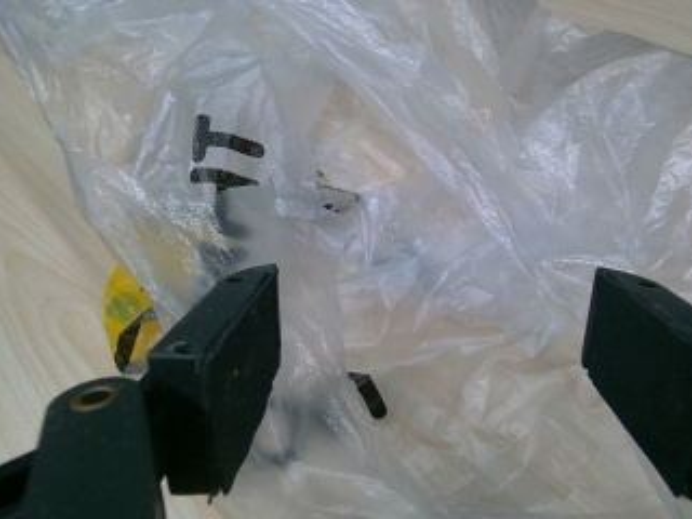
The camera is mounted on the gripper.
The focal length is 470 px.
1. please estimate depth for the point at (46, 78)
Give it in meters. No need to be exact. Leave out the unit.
0.20
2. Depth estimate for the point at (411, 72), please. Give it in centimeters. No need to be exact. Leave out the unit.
20
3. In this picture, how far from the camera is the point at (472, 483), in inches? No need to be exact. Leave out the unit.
6
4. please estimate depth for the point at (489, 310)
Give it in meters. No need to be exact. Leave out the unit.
0.17
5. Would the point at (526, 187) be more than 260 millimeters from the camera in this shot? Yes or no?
No.
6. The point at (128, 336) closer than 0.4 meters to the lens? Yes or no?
Yes.
